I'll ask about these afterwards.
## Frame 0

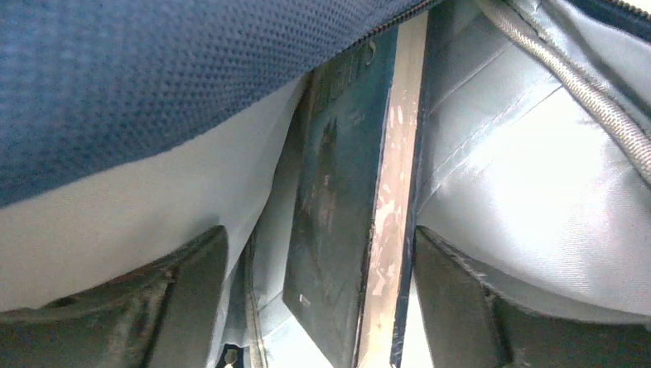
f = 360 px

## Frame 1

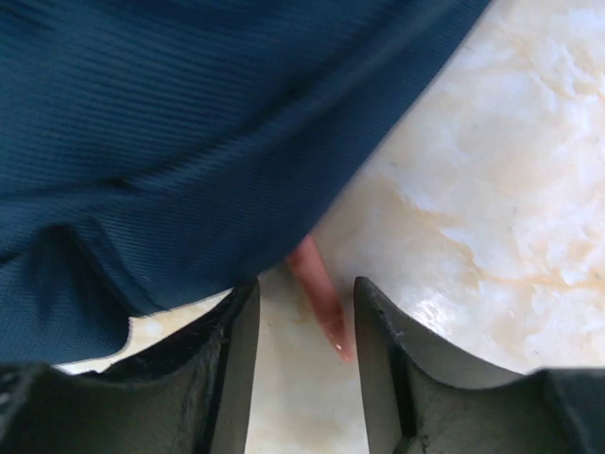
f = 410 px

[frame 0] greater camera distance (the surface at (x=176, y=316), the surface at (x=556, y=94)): the surface at (x=556, y=94)
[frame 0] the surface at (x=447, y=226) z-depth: 14.8 cm
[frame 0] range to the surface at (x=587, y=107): 10.9 cm
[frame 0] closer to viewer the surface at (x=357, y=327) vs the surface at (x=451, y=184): the surface at (x=357, y=327)
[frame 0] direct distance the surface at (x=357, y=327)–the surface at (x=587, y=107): 10.2 cm
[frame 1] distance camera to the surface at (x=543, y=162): 14.6 cm
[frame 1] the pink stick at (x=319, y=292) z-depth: 15.1 cm
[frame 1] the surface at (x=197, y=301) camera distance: 13.9 cm
